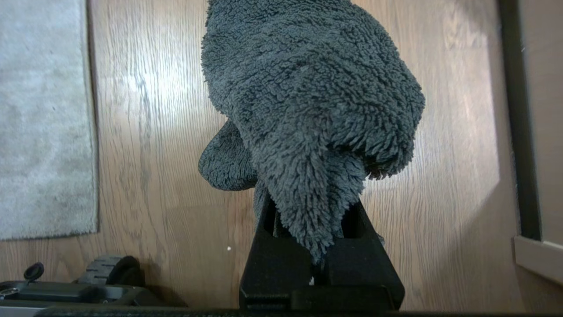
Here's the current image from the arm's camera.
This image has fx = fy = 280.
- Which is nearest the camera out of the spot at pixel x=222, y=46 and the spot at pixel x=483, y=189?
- The spot at pixel x=222, y=46 and the spot at pixel x=483, y=189 differ in depth, and the closer of them is the spot at pixel x=222, y=46.
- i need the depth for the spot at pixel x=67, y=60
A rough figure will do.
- The camera's distance to the spot at pixel x=67, y=60 comes out to 0.61 m.
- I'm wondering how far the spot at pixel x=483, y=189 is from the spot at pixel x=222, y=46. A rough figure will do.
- The estimated distance from the spot at pixel x=483, y=189 to the spot at pixel x=222, y=46 is 0.69 m.
